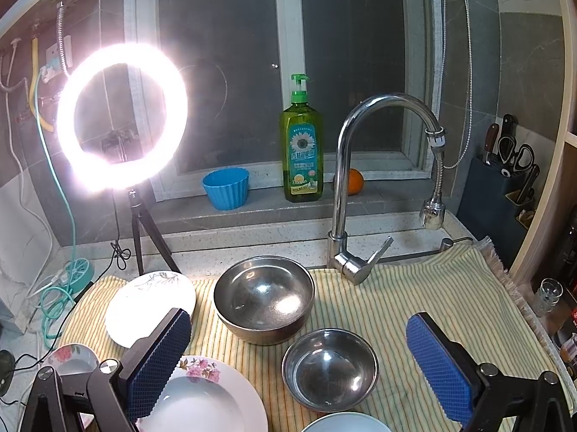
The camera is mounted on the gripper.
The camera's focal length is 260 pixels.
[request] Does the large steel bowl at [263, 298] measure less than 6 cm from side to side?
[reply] nope
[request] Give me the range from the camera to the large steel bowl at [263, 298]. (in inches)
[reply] 15.2 in
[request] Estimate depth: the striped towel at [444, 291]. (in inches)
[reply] 16.0 in
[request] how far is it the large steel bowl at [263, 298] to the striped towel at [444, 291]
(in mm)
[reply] 311 mm
